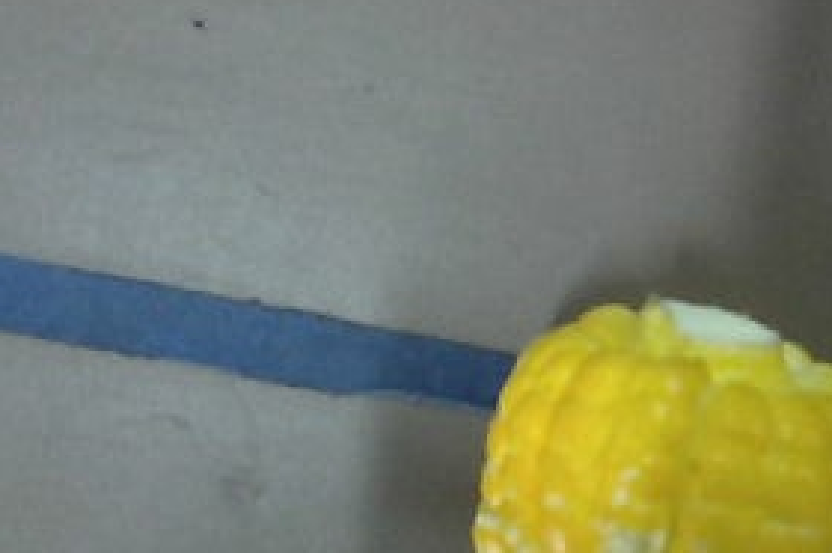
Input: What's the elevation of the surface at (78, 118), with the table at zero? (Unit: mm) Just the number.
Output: 0
